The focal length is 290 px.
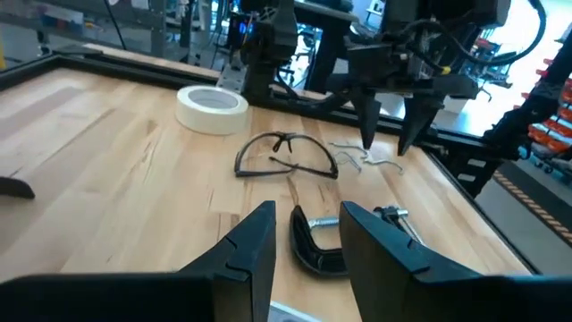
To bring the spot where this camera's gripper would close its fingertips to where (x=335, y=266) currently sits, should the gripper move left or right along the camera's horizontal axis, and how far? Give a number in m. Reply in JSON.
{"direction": "right", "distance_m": 0.035}

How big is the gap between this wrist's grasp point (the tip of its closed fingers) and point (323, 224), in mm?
218

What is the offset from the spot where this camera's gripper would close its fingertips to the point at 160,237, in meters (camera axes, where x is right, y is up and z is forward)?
(-0.129, -0.049, 0.159)

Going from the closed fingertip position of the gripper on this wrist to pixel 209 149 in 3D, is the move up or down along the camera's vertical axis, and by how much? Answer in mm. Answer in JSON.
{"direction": "up", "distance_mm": 39}

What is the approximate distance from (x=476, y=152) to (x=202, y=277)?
78.6cm

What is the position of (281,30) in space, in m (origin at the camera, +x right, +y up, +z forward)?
(-0.013, 0.235, 0.509)

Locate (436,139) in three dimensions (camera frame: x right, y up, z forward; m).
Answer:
(0.336, 0.056, 0.652)

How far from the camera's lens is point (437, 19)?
12.88 inches

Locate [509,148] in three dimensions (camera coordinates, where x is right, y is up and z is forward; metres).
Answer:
(0.531, 0.036, 0.687)

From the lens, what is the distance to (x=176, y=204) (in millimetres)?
310

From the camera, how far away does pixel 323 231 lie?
0.330m

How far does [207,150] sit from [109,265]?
0.208 meters

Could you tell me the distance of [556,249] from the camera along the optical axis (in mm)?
1858

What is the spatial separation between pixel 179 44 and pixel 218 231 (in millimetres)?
2553

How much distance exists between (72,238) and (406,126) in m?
0.363

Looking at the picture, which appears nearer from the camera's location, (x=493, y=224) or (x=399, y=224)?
(x=399, y=224)

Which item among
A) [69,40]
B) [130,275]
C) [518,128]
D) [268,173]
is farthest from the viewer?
[69,40]

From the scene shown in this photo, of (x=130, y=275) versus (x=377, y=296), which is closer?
(x=130, y=275)

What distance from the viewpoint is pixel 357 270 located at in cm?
8.7

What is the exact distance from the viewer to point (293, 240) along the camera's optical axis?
287mm

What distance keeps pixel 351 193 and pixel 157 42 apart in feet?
6.545

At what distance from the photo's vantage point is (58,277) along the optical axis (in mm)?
35

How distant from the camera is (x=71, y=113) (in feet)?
1.340

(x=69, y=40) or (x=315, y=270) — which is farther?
(x=69, y=40)

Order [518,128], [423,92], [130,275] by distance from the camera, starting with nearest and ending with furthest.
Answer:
[130,275] → [423,92] → [518,128]

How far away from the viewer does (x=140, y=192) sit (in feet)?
1.021

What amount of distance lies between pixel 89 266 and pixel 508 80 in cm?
510.5
